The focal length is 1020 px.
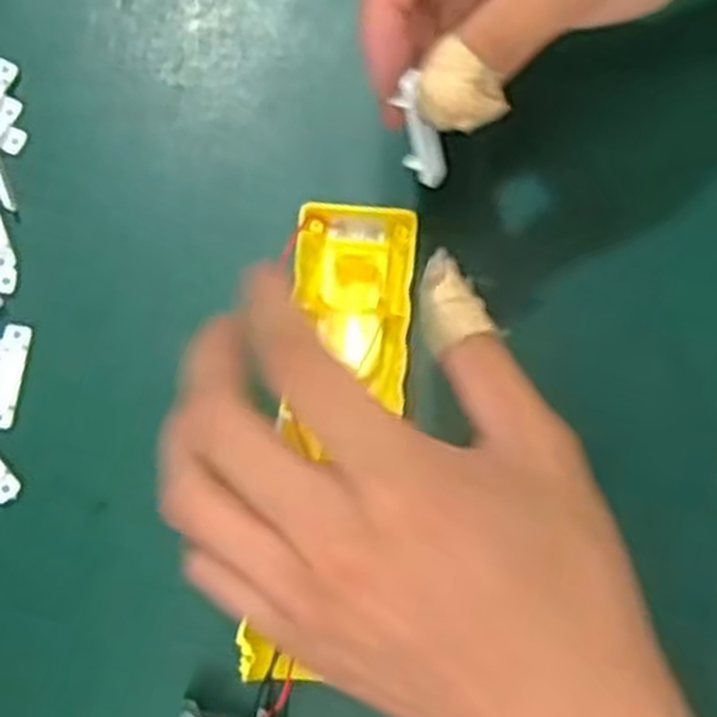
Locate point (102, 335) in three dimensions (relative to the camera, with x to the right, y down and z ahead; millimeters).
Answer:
(-95, -10, 383)

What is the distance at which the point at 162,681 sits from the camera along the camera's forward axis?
0.364 metres

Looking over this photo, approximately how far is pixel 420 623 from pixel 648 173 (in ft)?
0.708

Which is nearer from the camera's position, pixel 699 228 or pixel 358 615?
pixel 358 615

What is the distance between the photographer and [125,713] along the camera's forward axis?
0.363 m

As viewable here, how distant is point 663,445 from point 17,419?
0.231m

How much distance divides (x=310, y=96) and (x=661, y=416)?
0.588 feet

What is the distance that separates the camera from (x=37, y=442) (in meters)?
0.374

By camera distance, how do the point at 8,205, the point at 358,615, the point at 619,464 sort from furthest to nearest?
1. the point at 8,205
2. the point at 619,464
3. the point at 358,615

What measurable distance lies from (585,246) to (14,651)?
0.815 feet

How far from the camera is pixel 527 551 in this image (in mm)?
249

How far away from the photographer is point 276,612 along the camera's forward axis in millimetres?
267

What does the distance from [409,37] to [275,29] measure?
118mm

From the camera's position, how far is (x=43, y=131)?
1.284 feet

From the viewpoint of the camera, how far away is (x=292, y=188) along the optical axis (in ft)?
1.280

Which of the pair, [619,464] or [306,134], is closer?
[619,464]

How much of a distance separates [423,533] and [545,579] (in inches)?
1.28

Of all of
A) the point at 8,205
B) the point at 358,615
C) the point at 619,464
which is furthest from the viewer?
the point at 8,205

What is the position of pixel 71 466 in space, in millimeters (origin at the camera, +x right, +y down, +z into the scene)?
(-103, 38, 375)

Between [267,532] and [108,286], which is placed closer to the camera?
[267,532]

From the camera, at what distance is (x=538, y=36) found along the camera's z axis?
29.2 cm

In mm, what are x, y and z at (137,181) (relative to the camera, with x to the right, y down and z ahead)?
(-85, -69, 392)

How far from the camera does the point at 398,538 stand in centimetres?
24.3
